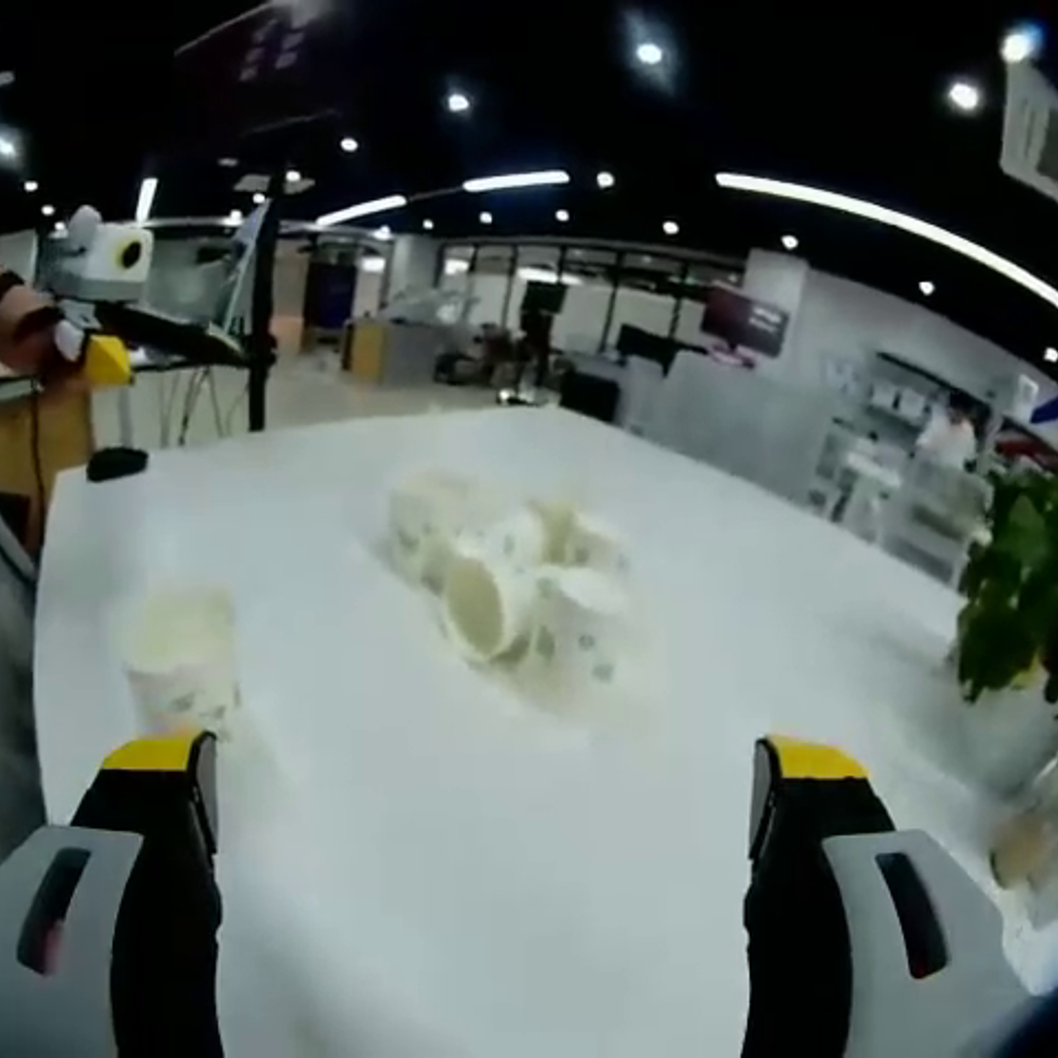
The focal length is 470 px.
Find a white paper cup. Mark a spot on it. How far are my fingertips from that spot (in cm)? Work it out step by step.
Where the fingertips would meet: at (517, 726), depth ≈ 12.8 cm
White paper cup: at (488, 594), depth ≈ 30.9 cm
Forward = object depth − fingertip depth = 30.9 − 12.8 = 18.1 cm
Right of the fingertips ≈ -0.5 cm
Down from the fingertips ≈ -1.7 cm
Total distance = √(forward² + right² + down²) = √(18.1² + (-0.5)² + (-1.7)²) = 18.2 cm
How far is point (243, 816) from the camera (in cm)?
18.1
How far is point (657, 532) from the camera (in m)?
0.587
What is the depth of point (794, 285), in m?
3.537
